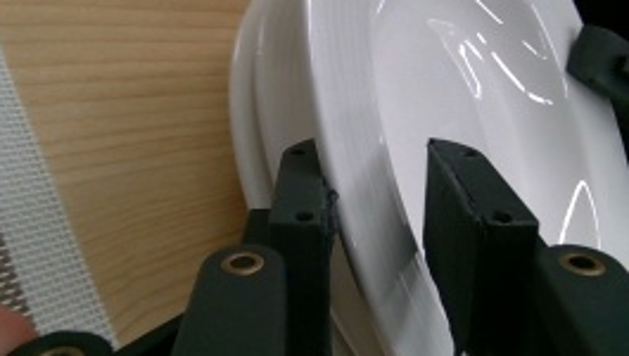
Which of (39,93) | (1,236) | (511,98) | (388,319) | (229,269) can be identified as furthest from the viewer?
(511,98)

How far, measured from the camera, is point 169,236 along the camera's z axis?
0.143 m

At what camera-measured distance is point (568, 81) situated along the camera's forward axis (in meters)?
0.215

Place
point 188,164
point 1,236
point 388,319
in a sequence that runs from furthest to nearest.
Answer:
point 188,164, point 1,236, point 388,319

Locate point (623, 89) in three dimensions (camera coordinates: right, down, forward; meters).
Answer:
(0.138, -0.040, 0.222)

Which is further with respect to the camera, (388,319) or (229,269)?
(388,319)

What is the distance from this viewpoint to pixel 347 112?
89 mm

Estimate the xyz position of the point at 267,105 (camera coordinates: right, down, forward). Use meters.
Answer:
(-0.010, -0.016, 0.111)

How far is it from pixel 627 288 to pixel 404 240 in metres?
0.039

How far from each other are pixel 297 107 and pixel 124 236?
6.1 centimetres

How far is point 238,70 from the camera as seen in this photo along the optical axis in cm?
12.3

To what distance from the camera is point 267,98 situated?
11.2 centimetres

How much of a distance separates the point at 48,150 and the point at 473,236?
4.22 inches

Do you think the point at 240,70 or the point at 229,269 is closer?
the point at 229,269

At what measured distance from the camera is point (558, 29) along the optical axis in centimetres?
21.2

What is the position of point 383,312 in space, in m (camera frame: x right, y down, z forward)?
(0.012, 0.022, 0.087)

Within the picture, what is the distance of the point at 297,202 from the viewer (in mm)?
79

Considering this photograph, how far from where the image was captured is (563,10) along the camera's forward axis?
218 millimetres

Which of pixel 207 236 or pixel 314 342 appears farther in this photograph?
pixel 207 236

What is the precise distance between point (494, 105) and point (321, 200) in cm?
15.0

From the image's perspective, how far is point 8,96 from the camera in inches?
5.14

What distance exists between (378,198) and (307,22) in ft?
0.109

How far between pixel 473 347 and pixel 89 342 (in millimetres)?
55
